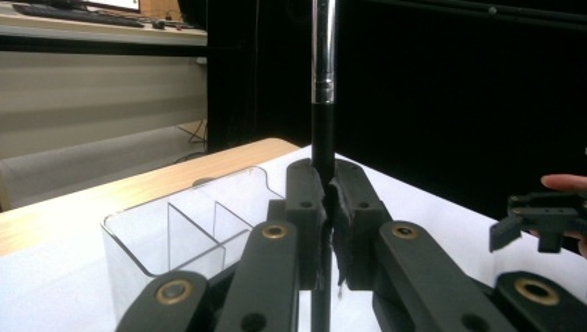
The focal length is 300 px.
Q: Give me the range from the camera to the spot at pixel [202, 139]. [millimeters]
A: 2104 millimeters
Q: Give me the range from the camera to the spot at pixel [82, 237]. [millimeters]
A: 286 millimeters
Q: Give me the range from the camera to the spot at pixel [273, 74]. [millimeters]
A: 1362 millimeters
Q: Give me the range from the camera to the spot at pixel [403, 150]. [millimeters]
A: 1142 millimeters
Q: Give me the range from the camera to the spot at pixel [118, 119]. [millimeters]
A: 1407 millimeters
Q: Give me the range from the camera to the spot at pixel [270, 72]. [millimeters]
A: 1375 millimeters
